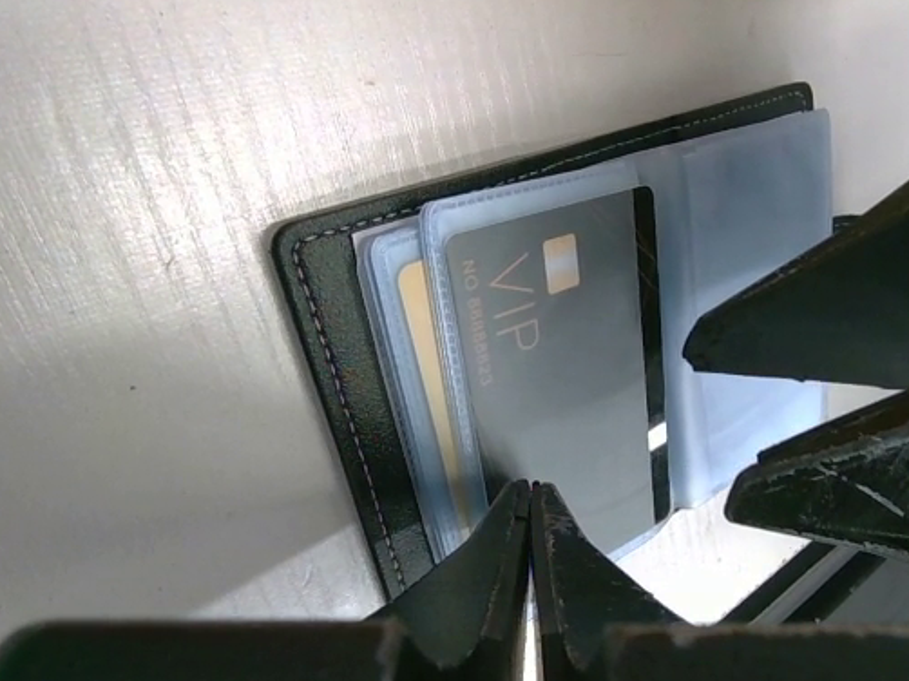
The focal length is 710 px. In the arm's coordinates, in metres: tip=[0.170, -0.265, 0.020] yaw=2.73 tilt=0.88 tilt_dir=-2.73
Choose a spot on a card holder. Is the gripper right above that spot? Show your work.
Card holder: pixel (315, 258)
Where the gripper would land: (489, 478)
Offset right in the image ≈ -0.037 m
Offset up in the image ≈ 0.050 m
Image right, in the arm's axes = (cos(yaw), sin(yaw)) = (cos(2.73), sin(2.73)) = (-0.916, 0.400)
Image up, in the arm's axes = (-sin(yaw), cos(yaw)) = (-0.400, -0.916)
Move = offset right × image right + offset up × image up = -0.037 × (-0.916, 0.400) + 0.050 × (-0.400, -0.916) = (0.014, -0.061) m
Goal = tip + move = (0.170, -0.265) + (0.014, -0.061) = (0.184, -0.326) m
Length of the move = √(0.014² + (-0.061)²) = 0.063 m
Lined up (within 0.02 m)? 0.063 ≥ 0.02, so no
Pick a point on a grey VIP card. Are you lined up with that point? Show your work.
Grey VIP card: pixel (556, 287)
Where the gripper would land: (489, 478)
Offset right in the image ≈ 0.010 m
Offset up in the image ≈ 0.042 m
Image right, in the arm's axes = (cos(yaw), sin(yaw)) = (cos(2.73), sin(2.73)) = (-0.916, 0.400)
Image up, in the arm's axes = (-sin(yaw), cos(yaw)) = (-0.400, -0.916)
Move = offset right × image right + offset up × image up = 0.010 × (-0.916, 0.400) + 0.042 × (-0.400, -0.916) = (-0.026, -0.034) m
Goal = tip + move = (0.170, -0.265) + (-0.026, -0.034) = (0.144, -0.299) m
Length of the move = √((-0.026)² + (-0.034)²) = 0.043 m
Lined up (within 0.02 m)? 0.043 ≥ 0.02, so no
